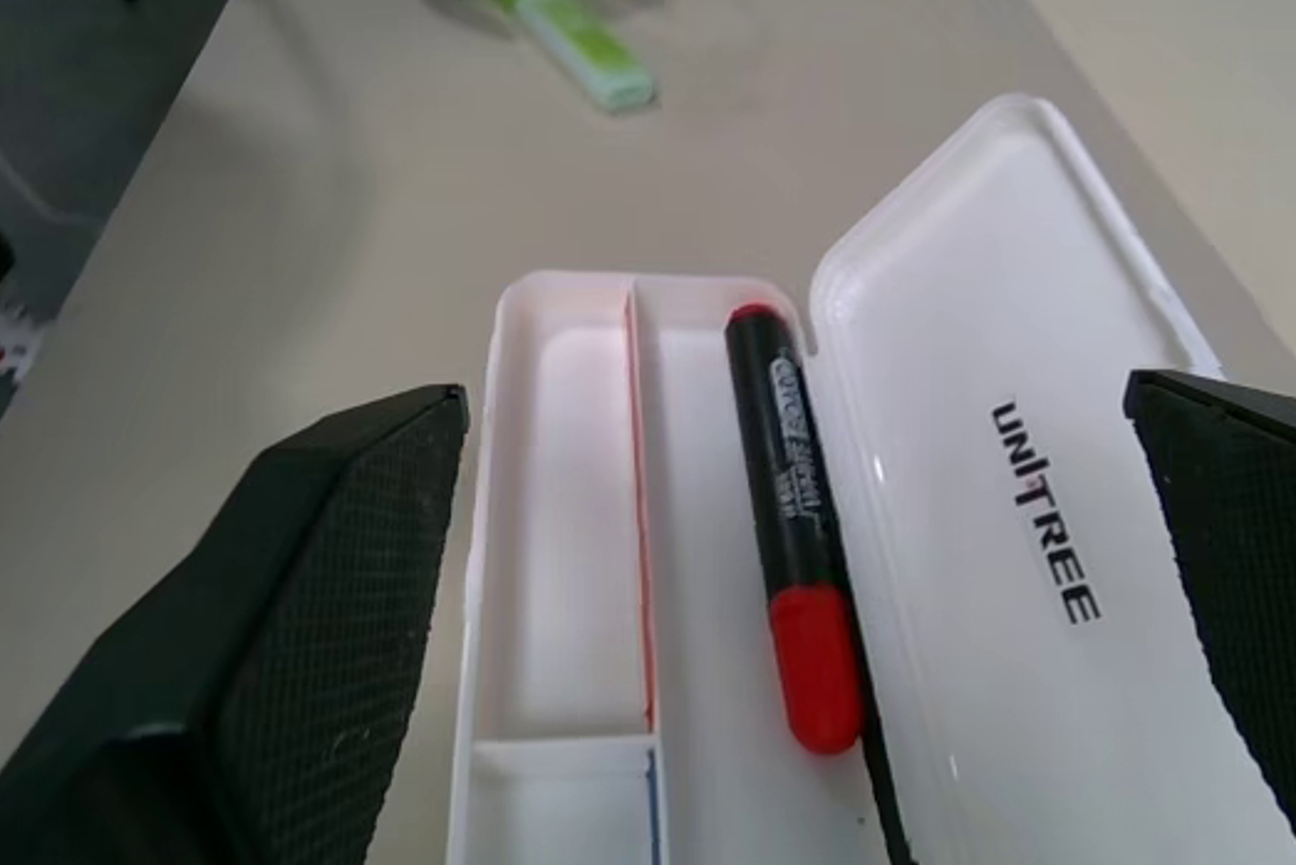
<question>Hey, how wide's the red marker at pixel (794, 511)? A rough figure will do.</question>
<answer>~2 cm</answer>
<question>Compare the depth of the lime-green marker at pixel (556, 18) and the red marker at pixel (794, 511); which is closer to the camera?</question>
<answer>The red marker</answer>
<question>How much distance lies between the lid at pixel (992, 717) and the lime-green marker at pixel (556, 18), point to point? A rough figure will do.</question>
<answer>~31 cm</answer>
